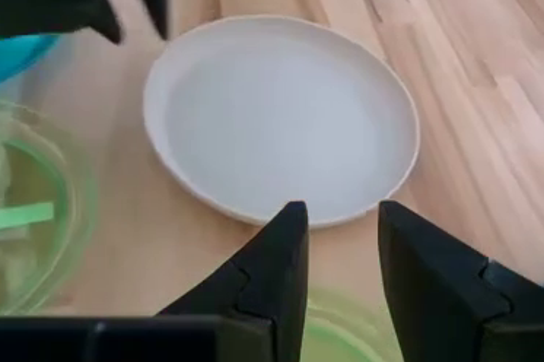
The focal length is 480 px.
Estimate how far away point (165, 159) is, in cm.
28.4
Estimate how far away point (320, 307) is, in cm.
25.5
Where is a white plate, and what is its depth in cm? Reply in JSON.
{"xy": [277, 121], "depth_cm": 33.5}
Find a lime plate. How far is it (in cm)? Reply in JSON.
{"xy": [343, 339], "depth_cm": 24.7}
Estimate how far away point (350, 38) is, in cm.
38.2
